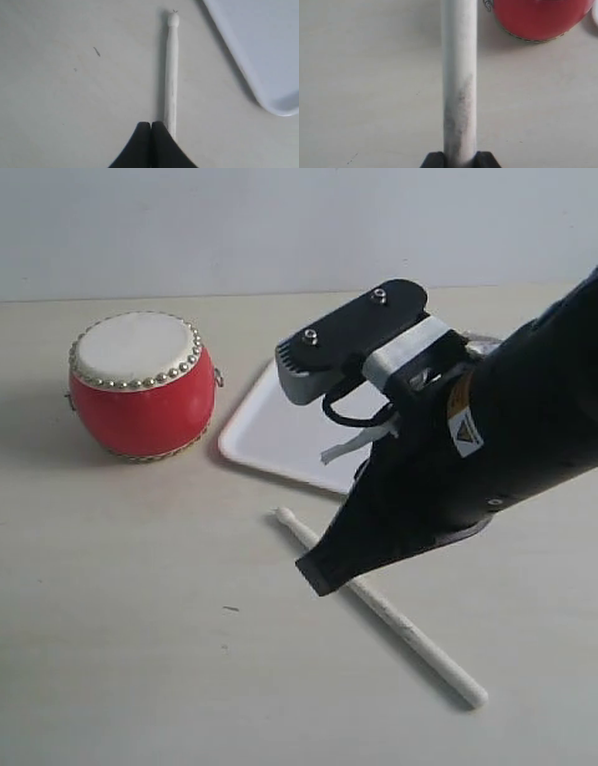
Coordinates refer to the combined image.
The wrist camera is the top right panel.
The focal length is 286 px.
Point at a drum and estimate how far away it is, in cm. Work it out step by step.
Pixel: (542, 10)
Edge pixels: (484, 5), (592, 5)
Apparent size = 592 - 484 = 108 px
Real size ~ 13.4 cm
Distance = focal length * real size / apparent size = 286 * 13.4 / 108 = 35.5 cm
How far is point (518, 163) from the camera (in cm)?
34.4
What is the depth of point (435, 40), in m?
0.414
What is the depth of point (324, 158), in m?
0.359
